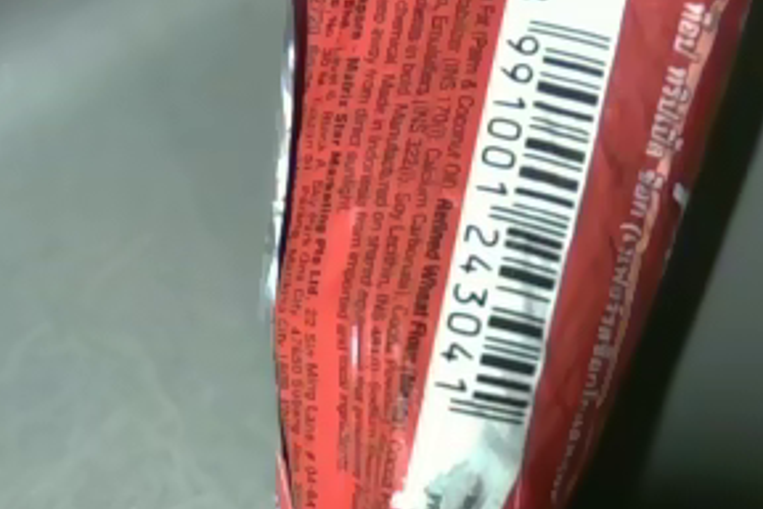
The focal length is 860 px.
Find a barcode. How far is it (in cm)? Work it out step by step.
Position in the image: (552, 117)
Opposite edges: (475, 418), (562, 25)
Size in pixels = √((562 - 475)² + (418 - 25)²) = 403 px
Physical size ≈ 3.2 cm
Distance from the camera = focal length · physical size / size in pixels = 860 · 3.2 / 403 = 6.8 cm
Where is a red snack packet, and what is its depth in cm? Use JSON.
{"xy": [520, 19], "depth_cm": 6.8}
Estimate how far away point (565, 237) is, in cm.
6.9
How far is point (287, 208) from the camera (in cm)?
7.6
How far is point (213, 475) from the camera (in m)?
0.10
